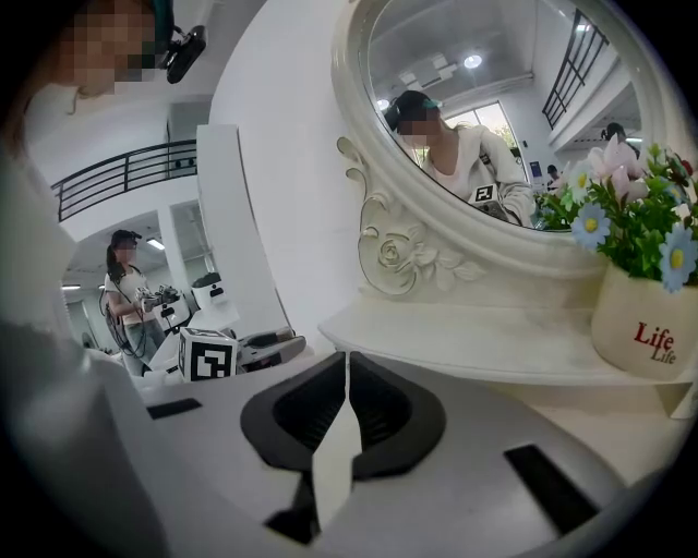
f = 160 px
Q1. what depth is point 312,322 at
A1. 68.4 cm

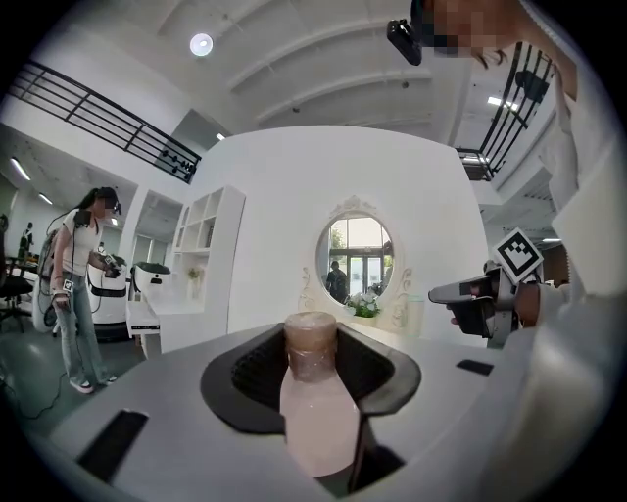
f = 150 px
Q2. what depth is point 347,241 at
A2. 88.3 cm

